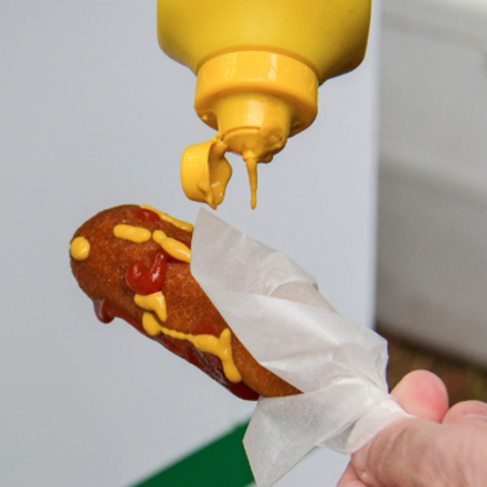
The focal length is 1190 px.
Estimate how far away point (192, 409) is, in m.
0.615
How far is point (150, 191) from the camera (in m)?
0.579
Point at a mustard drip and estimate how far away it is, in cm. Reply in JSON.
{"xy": [200, 344], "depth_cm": 45.9}
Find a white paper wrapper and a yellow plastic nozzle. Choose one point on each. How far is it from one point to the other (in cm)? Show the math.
White paper wrapper: pixel (292, 350), depth ≈ 41.8 cm
Yellow plastic nozzle: pixel (246, 117), depth ≈ 39.3 cm
Gap in the image plane ≈ 8.1 cm
Depth gap = 41.8 − 39.3 = 2.5 cm
Total distance = √(gap in the image plane² + depth gap²) = √(8.1² + 2.5²) = 8.5 cm
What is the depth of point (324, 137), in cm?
64.5
